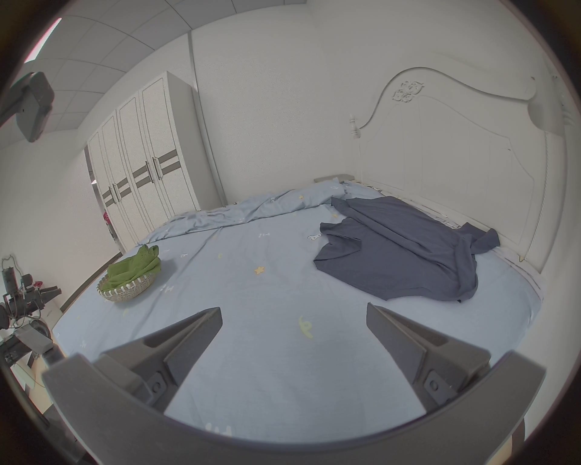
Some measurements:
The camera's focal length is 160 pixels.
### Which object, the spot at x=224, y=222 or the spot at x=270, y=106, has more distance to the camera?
the spot at x=270, y=106

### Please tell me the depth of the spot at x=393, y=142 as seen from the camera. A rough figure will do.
705 mm

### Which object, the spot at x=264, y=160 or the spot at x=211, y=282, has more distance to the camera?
the spot at x=264, y=160

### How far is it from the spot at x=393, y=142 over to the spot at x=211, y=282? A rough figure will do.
1086 mm

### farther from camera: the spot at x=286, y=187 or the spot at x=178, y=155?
the spot at x=286, y=187

